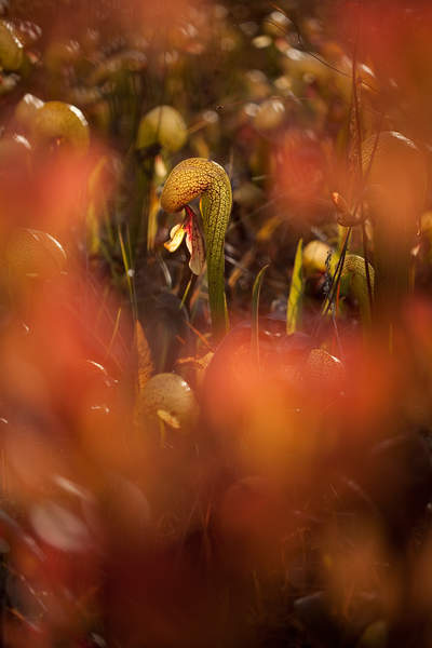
Would you say the green leaf at x=256, y=312 sits under 300 centimetres away from the camera? Reply YES or NO.
YES
What's the camera's distance to the pitcher plant tube at x=213, y=220?
118.7 centimetres
distance from camera to pixel x=366, y=376?
110.1 centimetres
the depth at pixel x=108, y=461?
105.0 centimetres
Range to pixel x=273, y=413?
103.8 centimetres
For this image, determine the depth of pixel x=2, y=287.
118.3 centimetres
